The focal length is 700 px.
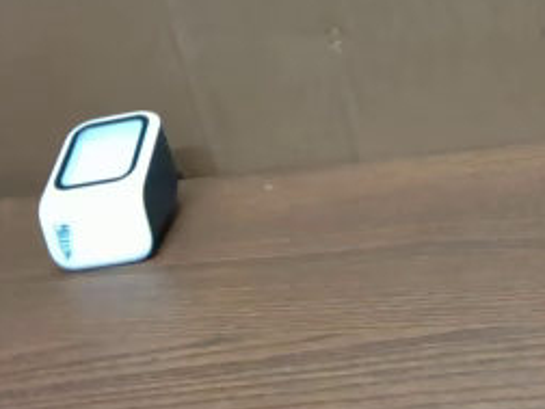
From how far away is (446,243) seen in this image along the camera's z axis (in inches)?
19.20

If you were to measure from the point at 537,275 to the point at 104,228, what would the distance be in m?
0.33

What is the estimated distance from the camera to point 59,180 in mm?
599

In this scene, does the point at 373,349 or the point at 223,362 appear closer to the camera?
the point at 373,349

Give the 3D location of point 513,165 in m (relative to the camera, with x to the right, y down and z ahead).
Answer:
(0.202, -0.033, 0.568)

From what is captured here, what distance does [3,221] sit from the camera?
746mm

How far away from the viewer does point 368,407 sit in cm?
36.7

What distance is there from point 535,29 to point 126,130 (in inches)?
14.07

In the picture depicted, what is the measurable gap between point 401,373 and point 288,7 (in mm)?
356

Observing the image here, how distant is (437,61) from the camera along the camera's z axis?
0.59 m

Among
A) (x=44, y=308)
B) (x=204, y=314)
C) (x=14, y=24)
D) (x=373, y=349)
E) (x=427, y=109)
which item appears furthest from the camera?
(x=14, y=24)

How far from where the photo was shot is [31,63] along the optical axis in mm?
732

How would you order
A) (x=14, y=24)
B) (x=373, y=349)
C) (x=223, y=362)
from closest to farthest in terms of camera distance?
1. (x=373, y=349)
2. (x=223, y=362)
3. (x=14, y=24)

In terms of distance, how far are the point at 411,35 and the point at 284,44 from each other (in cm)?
11.6

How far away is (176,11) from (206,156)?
14.7 centimetres

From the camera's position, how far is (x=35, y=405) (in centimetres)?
44.7

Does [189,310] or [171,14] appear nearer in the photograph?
[189,310]

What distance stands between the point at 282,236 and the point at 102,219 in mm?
142

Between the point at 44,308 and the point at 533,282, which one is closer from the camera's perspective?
the point at 533,282

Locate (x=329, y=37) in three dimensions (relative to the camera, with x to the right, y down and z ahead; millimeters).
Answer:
(52, -147, 616)

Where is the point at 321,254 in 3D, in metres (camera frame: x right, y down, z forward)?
(0.038, 0.037, 0.521)

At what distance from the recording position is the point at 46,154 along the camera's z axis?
0.78m

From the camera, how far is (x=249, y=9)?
2.056 feet
